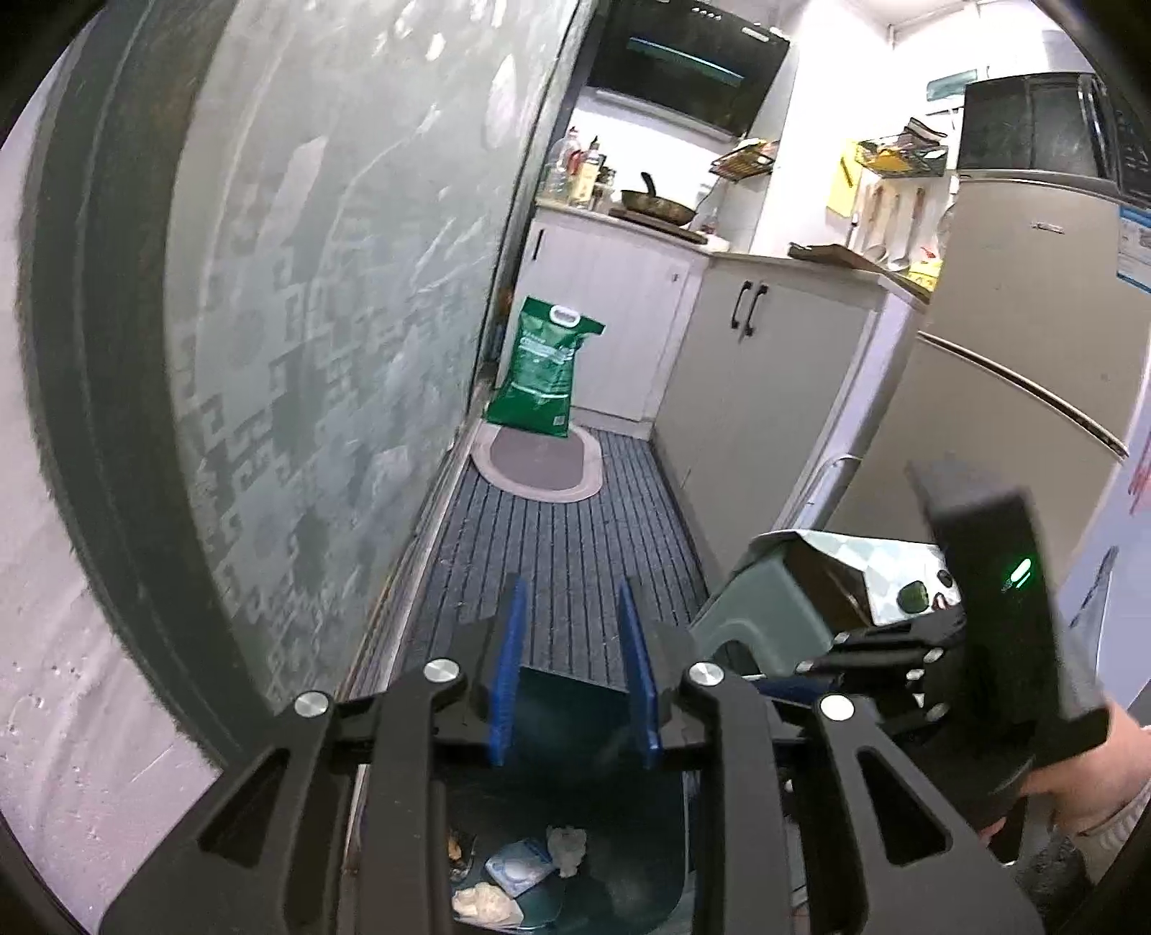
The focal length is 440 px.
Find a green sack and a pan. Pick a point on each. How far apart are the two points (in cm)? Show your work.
Green sack: at (533, 400), depth: about 137.0 cm
Pan: at (645, 203), depth: about 139.2 cm
Offset across the image: about 86.7 cm
Depth offset = 139.2 - 137.0 = 2.2 cm
Straight-line distance = sqrt(offset across the image^2 + depth offset^2) = sqrt(86.7^2 + 2.2^2) = 86.7 cm
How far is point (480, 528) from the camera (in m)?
0.94
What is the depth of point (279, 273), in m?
0.17
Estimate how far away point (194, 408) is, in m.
0.13
